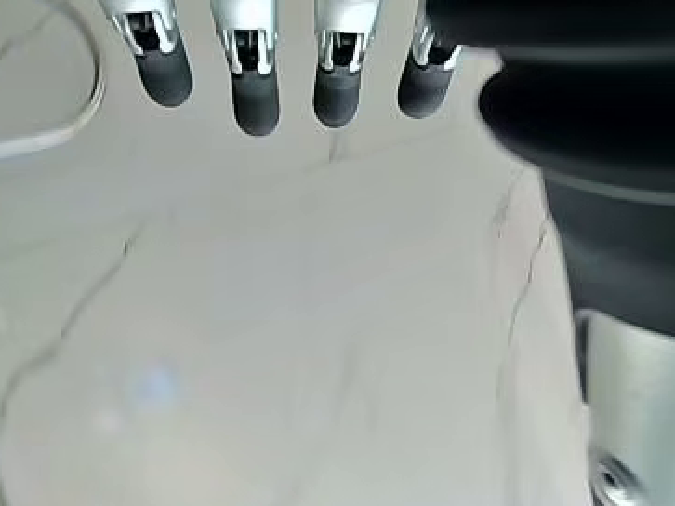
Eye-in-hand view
Q: As seen in the photo, which lies farther from the camera: point x=545, y=345 or point x=6, y=467?
Options: point x=545, y=345 | point x=6, y=467
A: point x=545, y=345
Q: Please report the distance between the lens and point x=73, y=287.
Options: 21 centimeters | 70 centimeters | 38 centimeters
A: 70 centimeters
Q: From where the camera sits, does point x=26, y=155 lie nearer than point x=475, y=477?
Options: No | Yes
A: Yes
